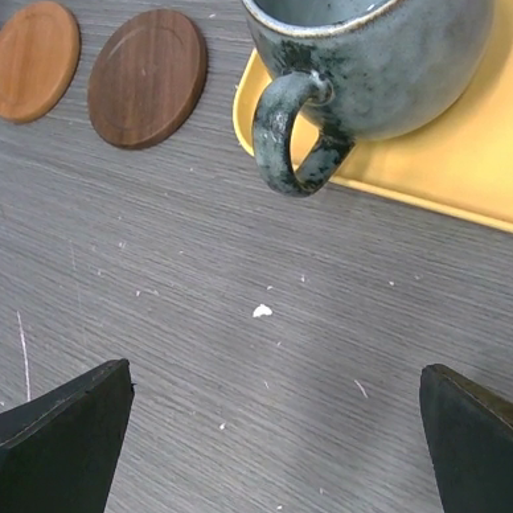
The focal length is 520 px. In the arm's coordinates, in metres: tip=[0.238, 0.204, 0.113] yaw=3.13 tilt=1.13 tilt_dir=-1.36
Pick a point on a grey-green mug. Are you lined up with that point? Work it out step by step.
Grey-green mug: pixel (372, 61)
Where the gripper would land if lowered straight down: (369, 390)
Error right in the picture ≈ 0.028 m
Error up in the picture ≈ 0.107 m
Picture right, in the arm's axes = (cos(yaw), sin(yaw)) = (cos(3.13), sin(3.13)) = (-1.000, 0.012)
Picture up, in the arm's axes = (-sin(yaw), cos(yaw)) = (-0.012, -1.000)
Move = error right × picture right + error up × picture up = 0.028 × (-1.000, 0.012) + 0.107 × (-0.012, -1.000) = (-0.029, -0.107) m
Target = tip + move = (0.238, 0.204) + (-0.029, -0.107) = (0.209, 0.097) m
Distance to move = √((-0.029)² + (-0.107)²) = 0.111 m
Lined up (within 0.02 m)? 0.111 ≥ 0.02, so no
